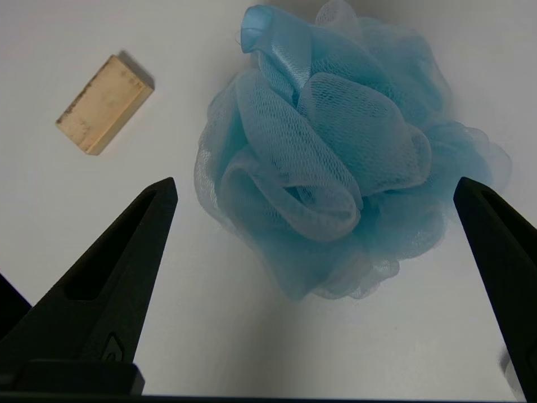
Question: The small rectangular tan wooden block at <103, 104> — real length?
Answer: Roughly 68 millimetres

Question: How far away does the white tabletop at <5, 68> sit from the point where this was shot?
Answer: Roughly 251 millimetres

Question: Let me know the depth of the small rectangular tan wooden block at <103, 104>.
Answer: Roughly 236 millimetres

